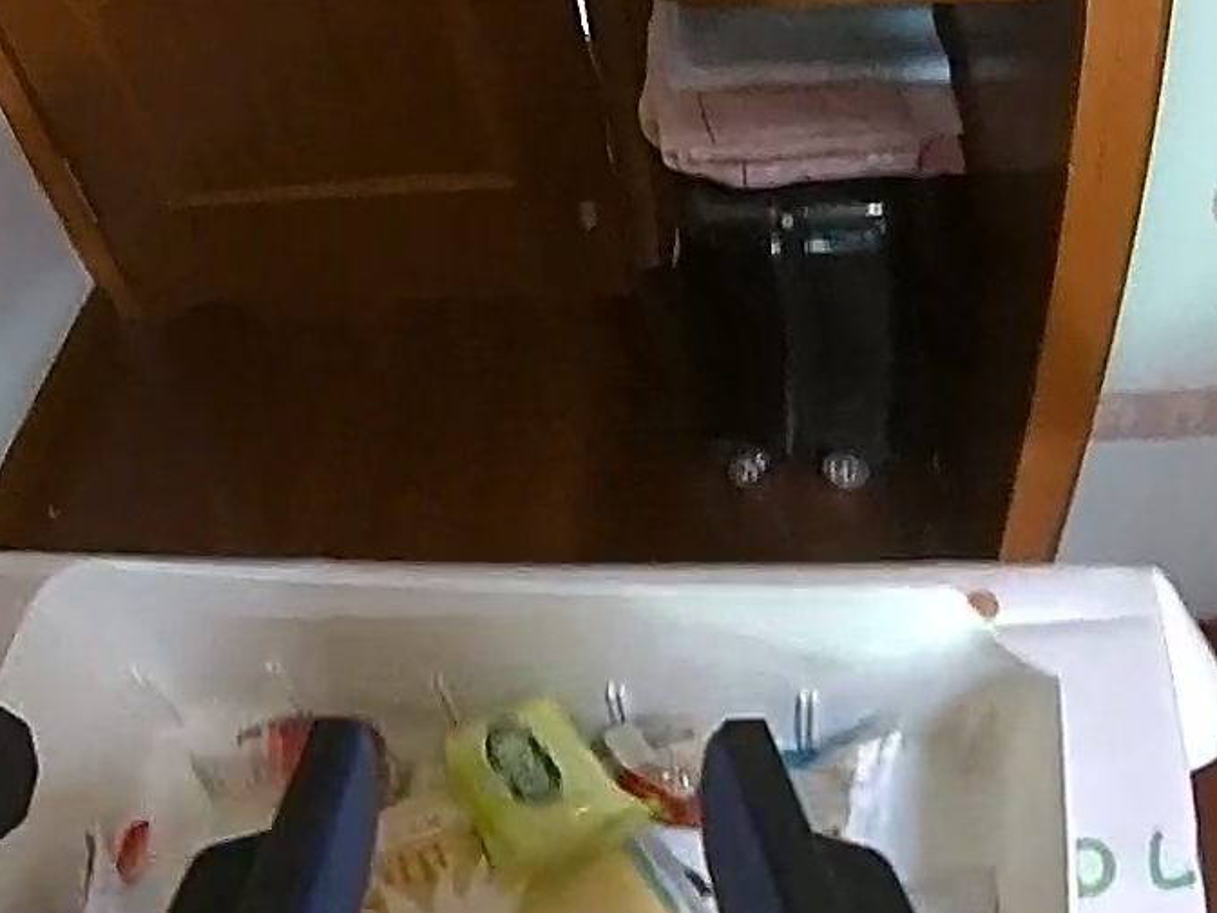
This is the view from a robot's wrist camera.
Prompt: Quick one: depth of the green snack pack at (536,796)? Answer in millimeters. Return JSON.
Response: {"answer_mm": 309}

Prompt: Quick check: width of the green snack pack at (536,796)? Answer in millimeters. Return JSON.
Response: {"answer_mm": 40}

